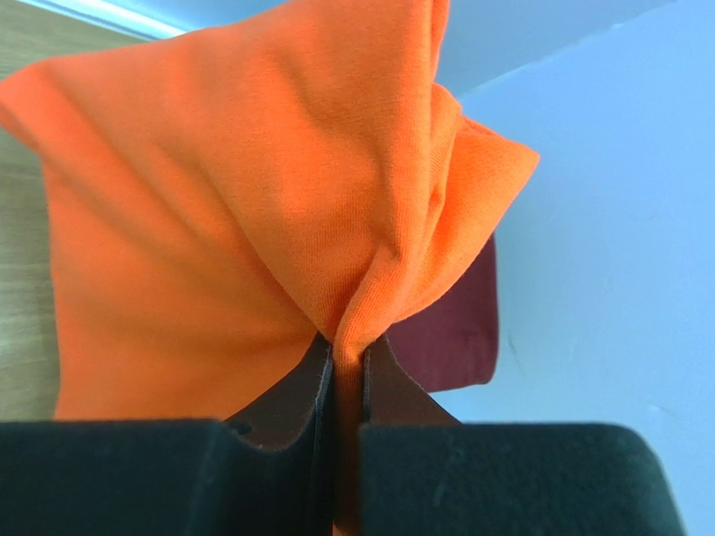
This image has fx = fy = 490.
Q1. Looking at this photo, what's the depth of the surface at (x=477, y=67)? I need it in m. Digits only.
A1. 0.454

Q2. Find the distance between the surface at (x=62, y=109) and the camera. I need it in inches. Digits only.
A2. 7.0

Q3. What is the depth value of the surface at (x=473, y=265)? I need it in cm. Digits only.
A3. 38.8

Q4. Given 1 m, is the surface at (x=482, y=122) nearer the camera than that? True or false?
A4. true

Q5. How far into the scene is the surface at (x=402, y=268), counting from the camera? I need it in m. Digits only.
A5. 0.116

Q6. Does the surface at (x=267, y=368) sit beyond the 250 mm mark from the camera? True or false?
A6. false

